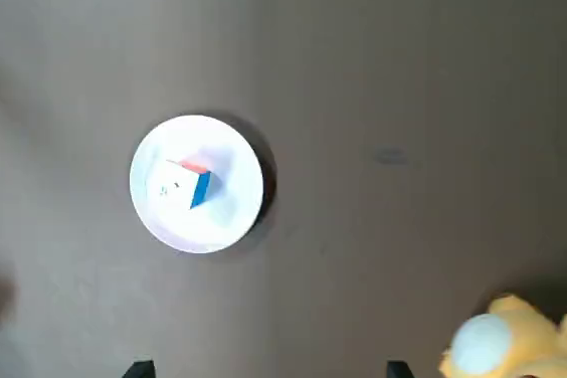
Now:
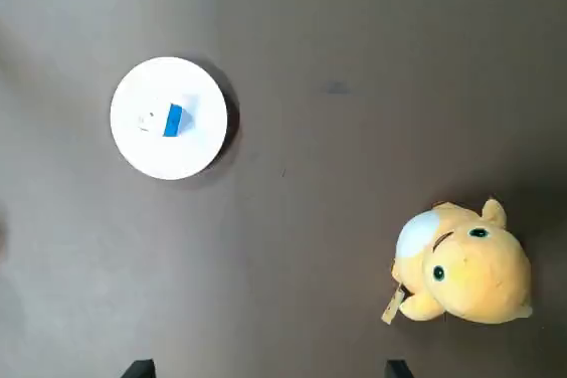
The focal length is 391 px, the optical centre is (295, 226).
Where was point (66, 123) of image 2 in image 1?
[80, 181]
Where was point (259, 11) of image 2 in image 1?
[305, 64]
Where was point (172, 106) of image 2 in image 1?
[200, 176]
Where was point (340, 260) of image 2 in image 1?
[382, 349]
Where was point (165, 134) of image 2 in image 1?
[191, 206]
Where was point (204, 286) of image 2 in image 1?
[229, 366]
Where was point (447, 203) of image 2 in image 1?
[512, 297]
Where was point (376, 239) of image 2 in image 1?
[425, 329]
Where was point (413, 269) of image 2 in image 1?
out of view
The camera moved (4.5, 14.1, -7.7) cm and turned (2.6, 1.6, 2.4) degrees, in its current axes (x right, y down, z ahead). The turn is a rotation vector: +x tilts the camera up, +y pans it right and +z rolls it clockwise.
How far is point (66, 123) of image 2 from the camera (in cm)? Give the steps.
Match in image 1: (80, 181)
Lens distortion: small
Corrected for the turn = (80, 181) rotated by (-2.6, -1.6, -2.4) degrees = (65, 208)
Parallax in y = 208 - 123 = 85 px
Pixels from centre = 208 - 226 = -18 px
Depth = (focal length · move down - pixels from centre · move ahead) / parallax = (391 · 14.1 - (-18) · (-7.7)) / 85 = (5513.1 - 138.6) / 85 = 5374.5 / 85 = 63.2 cm
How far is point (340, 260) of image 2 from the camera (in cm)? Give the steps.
Match in image 1: (382, 349)
Lens distortion: small
Corrected for the turn = (382, 349) rotated by (-2.6, -1.6, -2.4) degrees = (377, 364)
Parallax in y = 364 - 260 = 104 px
Pixels from centre = 364 - 226 = 138 px
Depth = (focal length · move down - pixels from centre · move ahead) / parallax = (391 · 14.1 - 138 · (-7.7)) / 104 = (5513.1 - (-1062.6)) / 104 = 6575.7 / 104 = 63.2 cm
